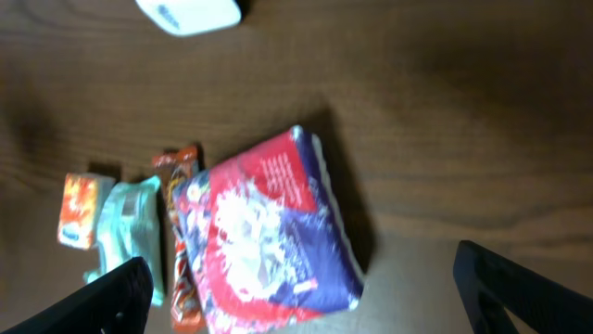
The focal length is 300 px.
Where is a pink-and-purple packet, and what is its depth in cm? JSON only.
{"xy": [276, 269], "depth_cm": 20.4}
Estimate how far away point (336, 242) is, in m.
0.205
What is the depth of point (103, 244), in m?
0.275
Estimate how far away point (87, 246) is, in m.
0.305
